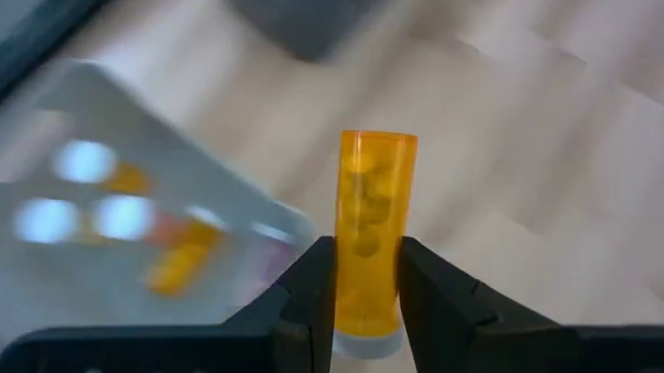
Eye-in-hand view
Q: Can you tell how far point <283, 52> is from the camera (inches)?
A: Close to 12.2 inches.
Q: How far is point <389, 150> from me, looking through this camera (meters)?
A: 0.094 meters, roughly.
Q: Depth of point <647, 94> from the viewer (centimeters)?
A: It's 29.9 centimeters away.
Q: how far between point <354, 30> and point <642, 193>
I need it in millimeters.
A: I get 270 millimeters.
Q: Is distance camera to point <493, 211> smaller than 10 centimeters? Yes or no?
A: No
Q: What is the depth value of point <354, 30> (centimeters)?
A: It's 31.4 centimeters away.
